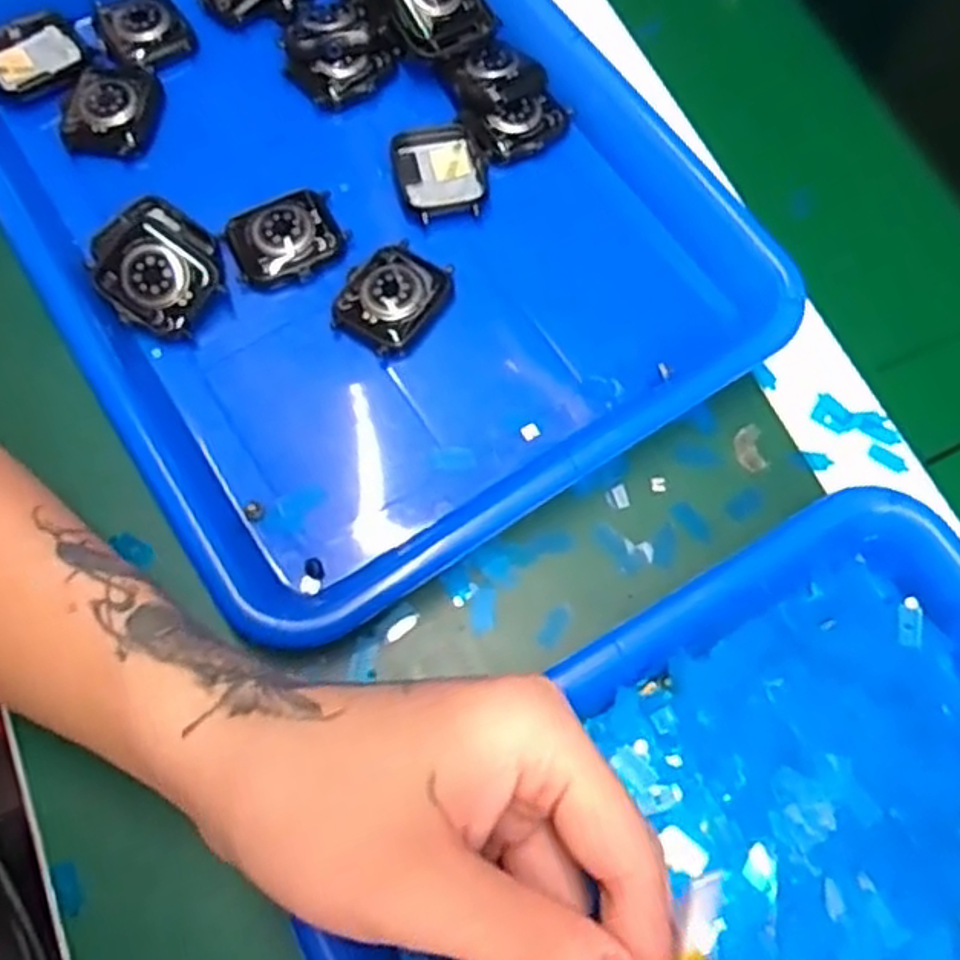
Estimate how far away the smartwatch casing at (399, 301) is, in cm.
35.9
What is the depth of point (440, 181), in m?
0.39
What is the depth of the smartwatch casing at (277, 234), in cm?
36.8
